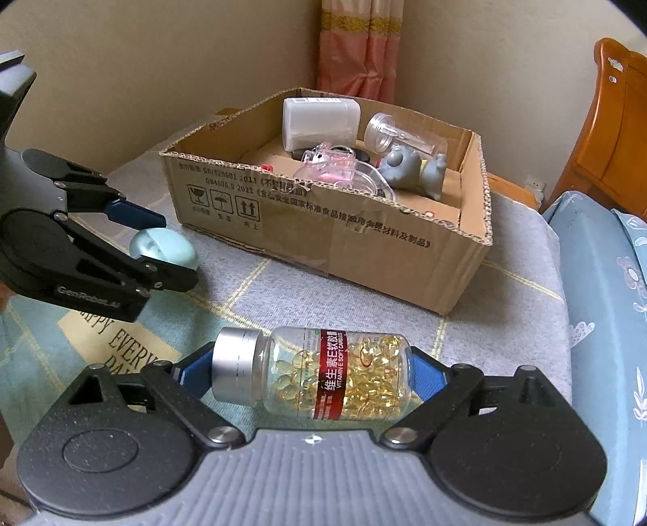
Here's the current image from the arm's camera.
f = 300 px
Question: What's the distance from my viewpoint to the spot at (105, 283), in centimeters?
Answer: 11.5 cm.

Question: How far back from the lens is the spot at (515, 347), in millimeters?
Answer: 199 mm.

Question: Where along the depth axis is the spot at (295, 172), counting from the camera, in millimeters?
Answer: 296 mm.

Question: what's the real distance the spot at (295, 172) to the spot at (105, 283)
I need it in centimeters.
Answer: 22.6 cm.

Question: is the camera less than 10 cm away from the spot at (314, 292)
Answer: No.

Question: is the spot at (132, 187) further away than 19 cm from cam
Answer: Yes.

